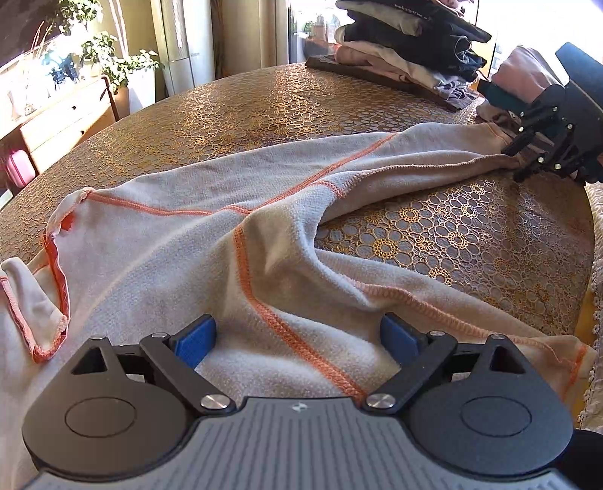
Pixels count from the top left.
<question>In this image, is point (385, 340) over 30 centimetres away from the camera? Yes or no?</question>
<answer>no</answer>
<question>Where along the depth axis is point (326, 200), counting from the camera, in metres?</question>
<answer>0.204</answer>
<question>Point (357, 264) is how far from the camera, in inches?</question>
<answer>7.1</answer>
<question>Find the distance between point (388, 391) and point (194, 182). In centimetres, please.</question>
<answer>24.1</answer>
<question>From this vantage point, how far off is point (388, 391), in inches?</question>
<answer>2.6</answer>
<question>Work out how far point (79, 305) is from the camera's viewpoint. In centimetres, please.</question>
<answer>15.3</answer>
